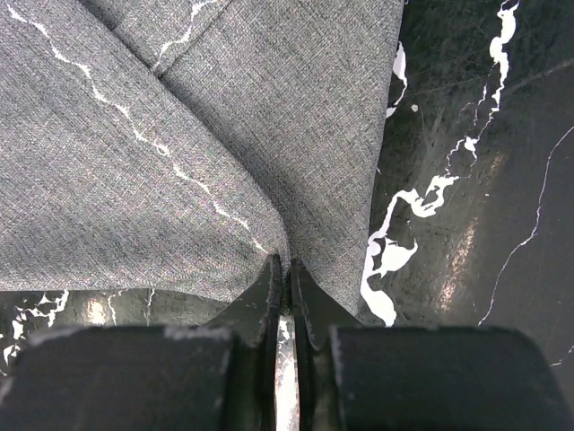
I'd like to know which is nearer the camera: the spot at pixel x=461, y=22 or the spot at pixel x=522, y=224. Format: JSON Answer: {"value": "spot at pixel x=461, y=22"}
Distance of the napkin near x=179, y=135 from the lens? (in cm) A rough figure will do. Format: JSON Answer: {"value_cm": 15}
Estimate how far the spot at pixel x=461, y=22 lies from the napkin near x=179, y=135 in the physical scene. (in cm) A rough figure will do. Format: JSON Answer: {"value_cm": 12}
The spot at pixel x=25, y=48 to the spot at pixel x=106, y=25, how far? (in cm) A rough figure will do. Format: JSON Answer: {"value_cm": 4}
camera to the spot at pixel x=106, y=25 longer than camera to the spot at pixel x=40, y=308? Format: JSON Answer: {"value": false}
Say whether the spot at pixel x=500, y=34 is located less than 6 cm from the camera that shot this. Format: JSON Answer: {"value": false}
